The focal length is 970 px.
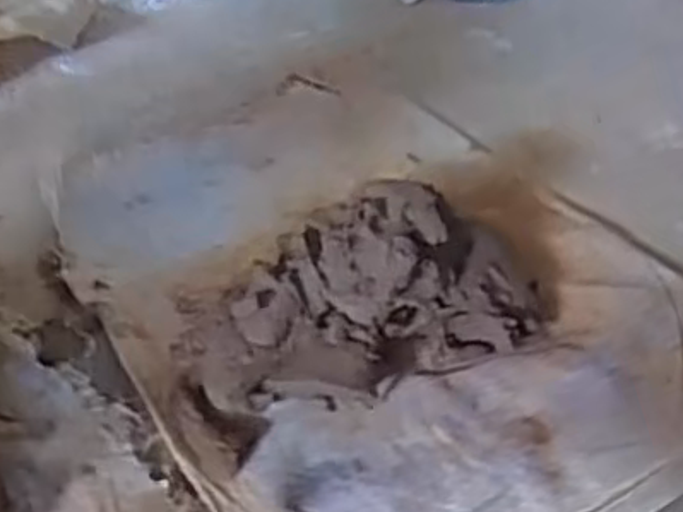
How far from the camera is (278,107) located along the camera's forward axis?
111.7 centimetres

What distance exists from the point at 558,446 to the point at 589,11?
0.745m

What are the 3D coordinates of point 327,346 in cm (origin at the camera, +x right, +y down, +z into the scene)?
(-1.0, 6.9, 73.7)

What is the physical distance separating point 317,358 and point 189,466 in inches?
4.84

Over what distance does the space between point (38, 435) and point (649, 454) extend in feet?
1.505

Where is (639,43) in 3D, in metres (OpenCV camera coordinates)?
(0.367, -0.260, 1.205)

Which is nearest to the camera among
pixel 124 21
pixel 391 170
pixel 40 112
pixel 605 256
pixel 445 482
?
pixel 445 482

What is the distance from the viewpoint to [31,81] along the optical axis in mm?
1227

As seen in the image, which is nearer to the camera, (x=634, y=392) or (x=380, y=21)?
(x=634, y=392)

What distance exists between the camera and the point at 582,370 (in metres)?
0.747

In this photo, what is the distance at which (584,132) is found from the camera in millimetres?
1022

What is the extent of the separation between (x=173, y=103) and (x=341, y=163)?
25.6cm

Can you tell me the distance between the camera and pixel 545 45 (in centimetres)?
119.5

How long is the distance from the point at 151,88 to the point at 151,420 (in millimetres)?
587

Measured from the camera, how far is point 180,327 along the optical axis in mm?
809

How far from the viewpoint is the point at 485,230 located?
0.812 meters

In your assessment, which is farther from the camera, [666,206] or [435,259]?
[666,206]

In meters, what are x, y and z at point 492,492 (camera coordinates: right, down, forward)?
(0.105, 0.165, 0.671)

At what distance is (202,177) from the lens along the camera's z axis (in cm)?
103.6

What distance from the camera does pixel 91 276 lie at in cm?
88.2

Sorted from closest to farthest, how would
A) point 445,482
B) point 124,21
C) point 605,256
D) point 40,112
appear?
point 445,482
point 605,256
point 40,112
point 124,21

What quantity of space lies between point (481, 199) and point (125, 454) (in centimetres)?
41.0
